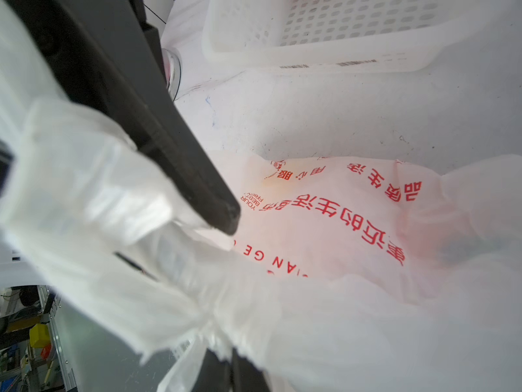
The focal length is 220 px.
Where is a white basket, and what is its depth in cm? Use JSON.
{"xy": [243, 34], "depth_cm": 30.3}
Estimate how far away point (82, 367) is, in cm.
59.4
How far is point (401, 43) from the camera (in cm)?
15.5
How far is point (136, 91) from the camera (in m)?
0.062
